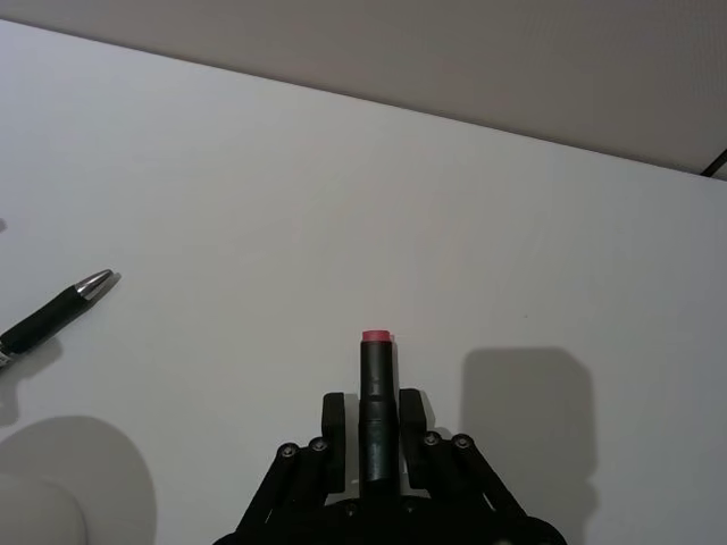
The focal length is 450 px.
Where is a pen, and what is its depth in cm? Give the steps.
Position in the image: (76, 298)
Endpoints: (45, 304), (62, 327)
Span in pixels = √((62 - 45)² + (327 - 304)²) = 29 px
Physical span ≈ 1.3 cm
Distance from the camera = focal length × physical span / span in pixels = 450 × 1.3 / 29 = 20.2 cm
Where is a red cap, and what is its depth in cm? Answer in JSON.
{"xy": [379, 335], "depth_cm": 18.2}
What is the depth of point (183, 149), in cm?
27.0
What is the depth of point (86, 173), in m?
0.27
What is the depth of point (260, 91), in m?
0.28
